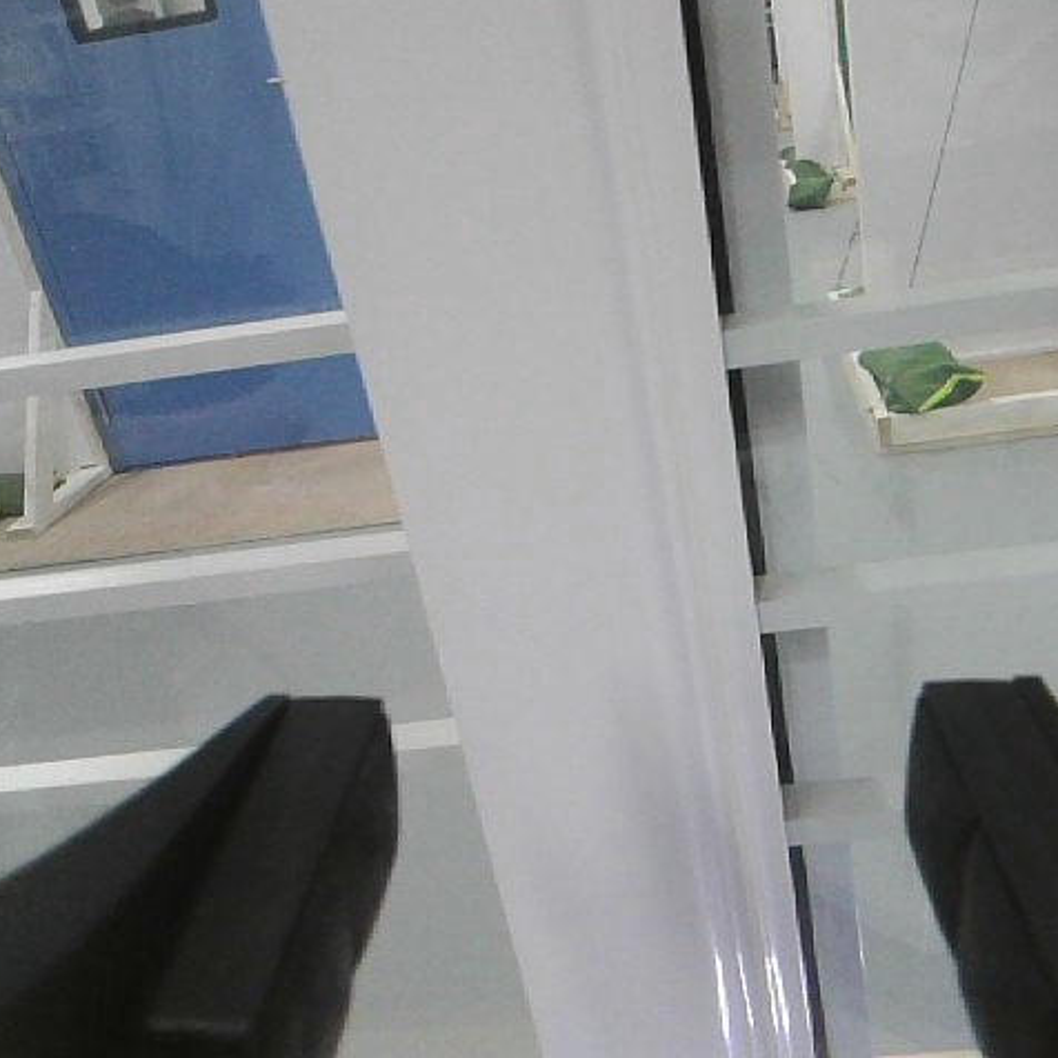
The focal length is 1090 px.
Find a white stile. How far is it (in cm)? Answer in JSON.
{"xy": [567, 550], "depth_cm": 25.9}
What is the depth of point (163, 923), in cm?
8.0
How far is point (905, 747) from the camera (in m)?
0.308
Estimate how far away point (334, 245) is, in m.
0.233
